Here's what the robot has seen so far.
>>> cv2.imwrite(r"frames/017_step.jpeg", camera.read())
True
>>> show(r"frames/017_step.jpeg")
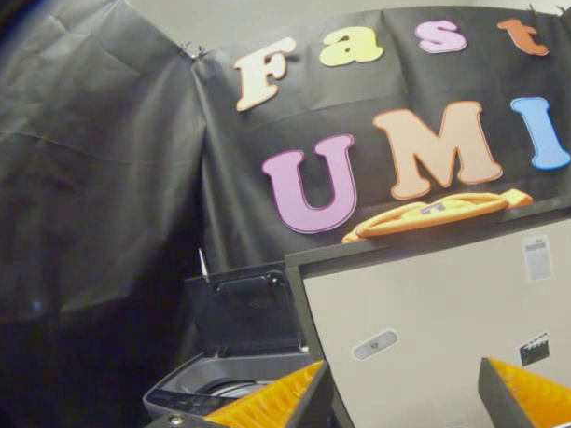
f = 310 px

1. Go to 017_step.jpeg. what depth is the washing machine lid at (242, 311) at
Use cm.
approximately 67.2 cm
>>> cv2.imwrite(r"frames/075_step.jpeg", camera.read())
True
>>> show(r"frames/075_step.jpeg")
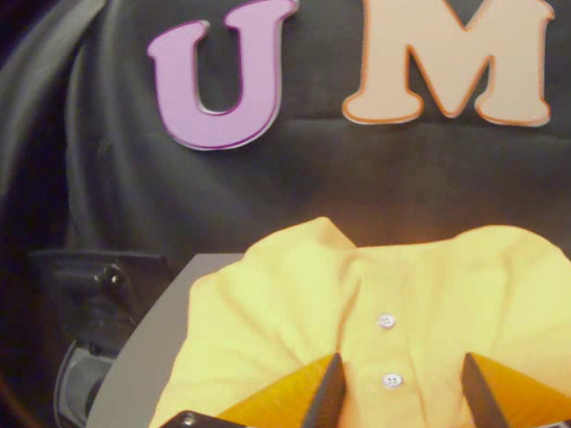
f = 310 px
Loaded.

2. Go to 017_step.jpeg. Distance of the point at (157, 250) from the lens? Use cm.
approximately 75.9 cm
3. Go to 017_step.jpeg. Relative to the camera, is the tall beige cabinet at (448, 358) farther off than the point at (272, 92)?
no
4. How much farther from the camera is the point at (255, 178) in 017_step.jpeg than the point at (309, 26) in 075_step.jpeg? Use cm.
61.3 cm
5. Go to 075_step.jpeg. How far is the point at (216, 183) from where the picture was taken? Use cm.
approximately 54.9 cm
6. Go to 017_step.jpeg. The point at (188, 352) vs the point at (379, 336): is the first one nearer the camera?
no
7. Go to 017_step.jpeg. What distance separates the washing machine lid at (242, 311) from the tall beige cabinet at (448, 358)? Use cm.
approximately 48.8 cm
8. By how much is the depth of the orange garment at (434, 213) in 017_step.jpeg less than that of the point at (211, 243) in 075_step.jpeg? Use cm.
32.9 cm
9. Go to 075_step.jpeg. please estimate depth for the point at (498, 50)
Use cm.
approximately 30.3 cm
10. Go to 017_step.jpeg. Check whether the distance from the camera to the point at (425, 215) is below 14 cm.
no
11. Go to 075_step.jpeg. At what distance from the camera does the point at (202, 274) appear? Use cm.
approximately 28.8 cm
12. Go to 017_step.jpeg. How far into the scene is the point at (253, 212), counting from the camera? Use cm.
approximately 98.0 cm
